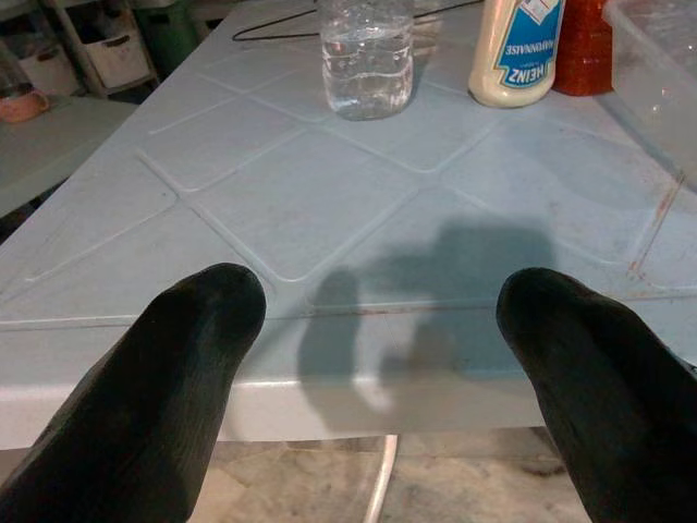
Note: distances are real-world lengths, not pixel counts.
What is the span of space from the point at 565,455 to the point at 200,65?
0.51 metres

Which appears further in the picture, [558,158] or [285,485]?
[285,485]

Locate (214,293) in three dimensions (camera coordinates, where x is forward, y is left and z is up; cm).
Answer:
(8.3, 2.6, -0.6)

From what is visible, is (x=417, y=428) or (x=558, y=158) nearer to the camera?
(x=417, y=428)

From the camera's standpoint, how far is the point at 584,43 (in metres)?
0.29

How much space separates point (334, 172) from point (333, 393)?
0.15m

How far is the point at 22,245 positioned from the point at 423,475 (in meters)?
0.76

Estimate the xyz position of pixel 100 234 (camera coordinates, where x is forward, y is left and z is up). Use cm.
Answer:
(24.6, 14.1, 1.4)

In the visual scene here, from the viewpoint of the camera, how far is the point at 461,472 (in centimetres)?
80.9

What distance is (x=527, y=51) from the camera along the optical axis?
11.22 inches

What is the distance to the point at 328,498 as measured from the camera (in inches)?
31.62

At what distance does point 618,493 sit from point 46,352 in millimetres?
203

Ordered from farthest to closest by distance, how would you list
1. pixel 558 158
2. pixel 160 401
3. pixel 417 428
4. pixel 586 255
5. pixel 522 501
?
pixel 522 501, pixel 558 158, pixel 586 255, pixel 417 428, pixel 160 401

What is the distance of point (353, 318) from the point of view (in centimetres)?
17.9

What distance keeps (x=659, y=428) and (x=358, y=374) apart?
0.367 ft

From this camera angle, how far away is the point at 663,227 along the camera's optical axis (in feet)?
0.66

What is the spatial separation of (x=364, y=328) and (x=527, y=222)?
0.327ft

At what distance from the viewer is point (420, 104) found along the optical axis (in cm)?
33.1

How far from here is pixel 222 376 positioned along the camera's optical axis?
83 millimetres

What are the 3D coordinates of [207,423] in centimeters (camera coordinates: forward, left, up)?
(7.5, 2.5, -2.8)

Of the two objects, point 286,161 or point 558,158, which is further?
point 286,161

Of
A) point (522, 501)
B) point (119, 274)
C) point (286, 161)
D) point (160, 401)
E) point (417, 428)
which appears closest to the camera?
point (160, 401)

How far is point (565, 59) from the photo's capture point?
0.31 metres
